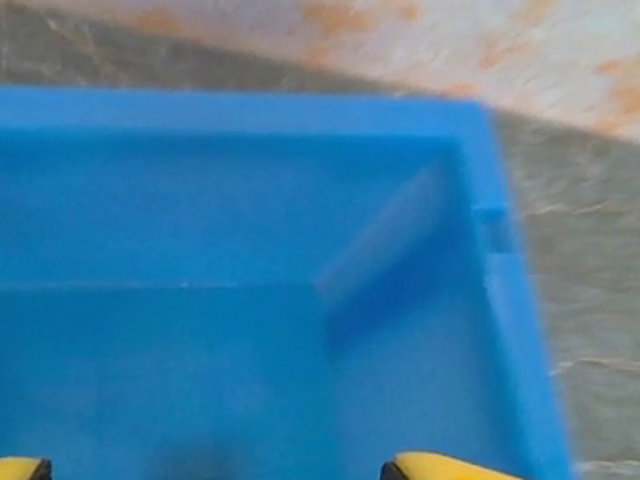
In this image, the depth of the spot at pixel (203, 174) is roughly 0.186 metres.
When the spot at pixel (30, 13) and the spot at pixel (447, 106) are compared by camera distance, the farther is the spot at pixel (30, 13).
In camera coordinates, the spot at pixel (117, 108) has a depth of 0.164 metres.
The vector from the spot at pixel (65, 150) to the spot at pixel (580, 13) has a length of 0.220 metres.
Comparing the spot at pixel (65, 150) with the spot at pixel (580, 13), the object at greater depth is the spot at pixel (580, 13).
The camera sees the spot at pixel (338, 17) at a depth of 0.307 metres.
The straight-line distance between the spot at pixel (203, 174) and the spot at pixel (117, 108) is 0.031 metres.
